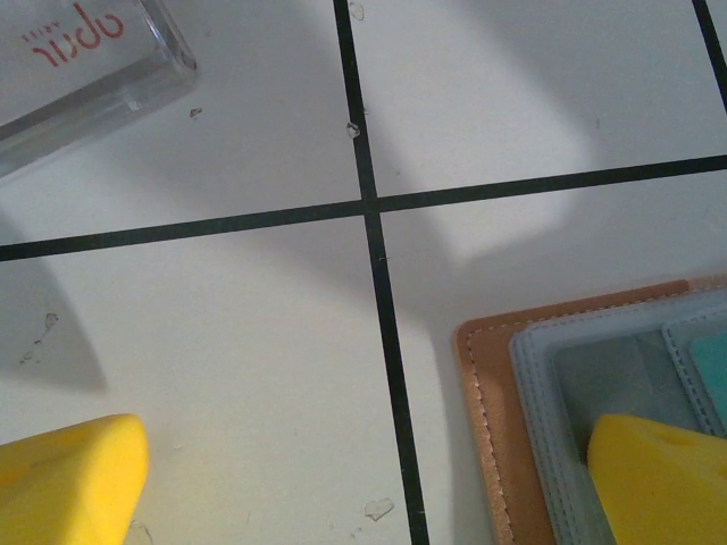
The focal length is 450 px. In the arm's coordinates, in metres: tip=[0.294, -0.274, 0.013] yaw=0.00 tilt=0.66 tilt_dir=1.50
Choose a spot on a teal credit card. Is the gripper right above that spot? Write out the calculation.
Teal credit card: pixel (710, 375)
Going straight down, the gripper lands at: (365, 432)
Gap right in the image ≈ 0.077 m
Gap up in the image ≈ 0.012 m
Image right, in the arm's axes = (cos(yaw), sin(yaw)) = (cos(0.00), sin(0.00)) = (1.000, 0.000)
Image up, in the arm's axes = (-sin(yaw), cos(yaw)) = (0.000, 1.000)
Move = gap right × image right + gap up × image up = 0.077 × (1.000, 0.000) + 0.012 × (0.000, 1.000) = (0.077, 0.012) m
Target = tip + move = (0.294, -0.274) + (0.077, 0.012) = (0.371, -0.262) m
Length of the move = √(0.077² + 0.012²) = 0.078 m
Lined up (within 0.02 m)? 0.078 ≥ 0.02, so no
